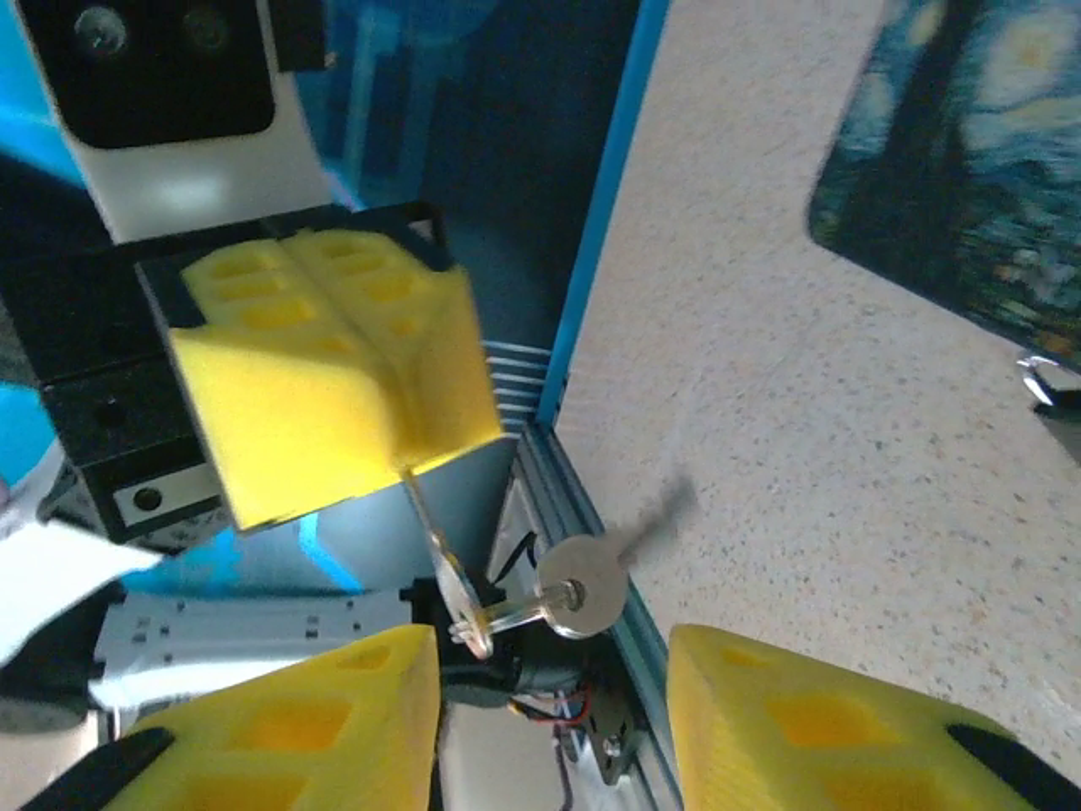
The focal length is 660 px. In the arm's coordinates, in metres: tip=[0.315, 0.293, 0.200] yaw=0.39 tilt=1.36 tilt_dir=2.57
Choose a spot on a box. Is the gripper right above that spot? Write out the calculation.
Box: pixel (963, 186)
Going straight down, the gripper lands: right of the image
Offset right in the image: about 0.012 m (as if seen from straight overhead; perspective puts the point's pixel left of the landing spot)
Offset up in the image: about 0.117 m
Image right, in the arm's axes = (cos(yaw), sin(yaw)) = (cos(0.39), sin(0.39)) = (0.925, 0.380)
Image up, in the arm's axes = (-sin(yaw), cos(yaw)) = (-0.380, 0.925)
Move = offset right * image right + offset up * image up = 0.012 * (0.925, 0.380) + 0.117 * (-0.380, 0.925) = (-0.033, 0.113) m
New position = tip + move = (0.315, 0.293) + (-0.033, 0.113) = (0.282, 0.406) m
Length of the move = sqrt((-0.033)^2 + 0.113^2) = 0.118 m
Lined up (within 0.02 m)? 0.118 >= 0.02, so no
